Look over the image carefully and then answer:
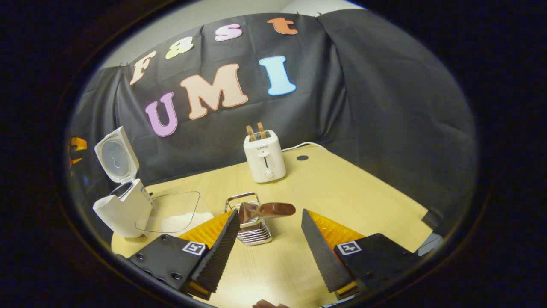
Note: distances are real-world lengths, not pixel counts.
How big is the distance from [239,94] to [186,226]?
29.78 inches

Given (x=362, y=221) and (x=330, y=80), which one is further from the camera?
(x=330, y=80)

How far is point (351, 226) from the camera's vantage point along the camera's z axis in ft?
0.777

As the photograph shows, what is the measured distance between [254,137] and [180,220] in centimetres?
43.4

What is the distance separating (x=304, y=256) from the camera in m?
0.194

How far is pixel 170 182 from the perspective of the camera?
0.649 m

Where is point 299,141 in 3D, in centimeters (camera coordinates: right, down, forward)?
(15.2, -10.6, 78.4)

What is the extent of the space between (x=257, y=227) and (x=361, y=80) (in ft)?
3.173

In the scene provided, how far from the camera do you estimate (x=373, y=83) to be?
52.5 centimetres

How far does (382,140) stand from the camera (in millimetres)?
611

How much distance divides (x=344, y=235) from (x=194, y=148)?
864 mm

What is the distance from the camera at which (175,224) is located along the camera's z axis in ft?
1.032

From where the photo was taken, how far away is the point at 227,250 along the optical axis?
8.7 cm

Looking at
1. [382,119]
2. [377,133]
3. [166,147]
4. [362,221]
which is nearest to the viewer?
[362,221]

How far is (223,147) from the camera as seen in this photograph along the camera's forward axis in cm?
78.0

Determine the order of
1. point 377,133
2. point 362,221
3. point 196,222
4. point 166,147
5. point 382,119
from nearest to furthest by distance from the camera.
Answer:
point 362,221
point 196,222
point 382,119
point 377,133
point 166,147

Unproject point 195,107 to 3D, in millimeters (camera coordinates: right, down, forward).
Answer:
(-459, -334, 669)

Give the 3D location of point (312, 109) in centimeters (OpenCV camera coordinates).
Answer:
(22.9, -31.7, 73.3)

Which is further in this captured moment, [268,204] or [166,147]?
[166,147]

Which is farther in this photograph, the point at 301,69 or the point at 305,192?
the point at 301,69

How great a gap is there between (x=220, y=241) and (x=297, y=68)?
935mm

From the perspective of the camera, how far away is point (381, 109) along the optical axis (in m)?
0.557

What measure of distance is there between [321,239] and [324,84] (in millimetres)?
902
